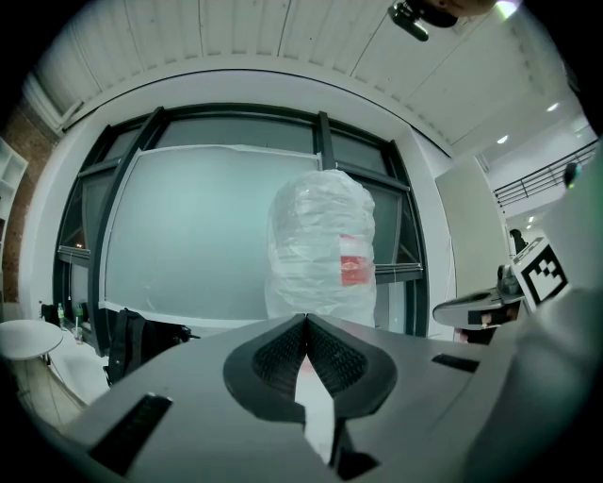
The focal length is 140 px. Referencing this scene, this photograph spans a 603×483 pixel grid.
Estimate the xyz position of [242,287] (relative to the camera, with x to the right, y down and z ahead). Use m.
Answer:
(-0.342, 0.257, 0.749)

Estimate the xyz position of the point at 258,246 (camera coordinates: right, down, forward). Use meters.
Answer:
(-0.262, 0.029, 0.815)

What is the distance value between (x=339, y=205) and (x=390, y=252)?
1.235 meters

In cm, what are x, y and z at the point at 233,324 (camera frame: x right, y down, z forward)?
(-39.1, 46.5, 68.4)

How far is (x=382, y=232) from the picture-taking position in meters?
1.203

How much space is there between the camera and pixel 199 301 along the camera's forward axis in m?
0.668

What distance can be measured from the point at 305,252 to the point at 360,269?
115mm

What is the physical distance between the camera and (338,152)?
1.241m

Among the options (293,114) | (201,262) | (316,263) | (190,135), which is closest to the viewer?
(316,263)

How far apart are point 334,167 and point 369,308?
0.987 meters

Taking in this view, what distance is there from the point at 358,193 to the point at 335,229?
0.356 ft

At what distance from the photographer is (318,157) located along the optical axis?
104.2 cm

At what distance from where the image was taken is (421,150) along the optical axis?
101.7 centimetres

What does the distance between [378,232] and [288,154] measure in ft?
3.276

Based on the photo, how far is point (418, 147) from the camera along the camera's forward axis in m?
1.036

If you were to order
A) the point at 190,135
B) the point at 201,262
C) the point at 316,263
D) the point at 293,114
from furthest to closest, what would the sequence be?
the point at 293,114 → the point at 190,135 → the point at 201,262 → the point at 316,263

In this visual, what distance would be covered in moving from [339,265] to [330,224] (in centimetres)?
7.6

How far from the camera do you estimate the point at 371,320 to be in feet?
0.847

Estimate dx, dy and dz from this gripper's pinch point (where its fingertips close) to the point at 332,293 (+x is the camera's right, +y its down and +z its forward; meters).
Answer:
(0.042, 0.036, 0.125)

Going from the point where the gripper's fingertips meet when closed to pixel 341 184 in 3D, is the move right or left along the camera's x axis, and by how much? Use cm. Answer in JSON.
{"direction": "right", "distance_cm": 7.3}

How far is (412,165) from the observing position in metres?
1.148

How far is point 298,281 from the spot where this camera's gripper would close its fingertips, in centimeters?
14.1

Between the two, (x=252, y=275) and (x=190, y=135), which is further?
(x=190, y=135)

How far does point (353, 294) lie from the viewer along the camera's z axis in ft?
0.808

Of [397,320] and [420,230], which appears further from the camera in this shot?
[397,320]

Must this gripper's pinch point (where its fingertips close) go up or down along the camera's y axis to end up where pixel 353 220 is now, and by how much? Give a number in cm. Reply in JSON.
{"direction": "up", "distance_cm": 9.6}

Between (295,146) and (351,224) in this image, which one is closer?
(351,224)
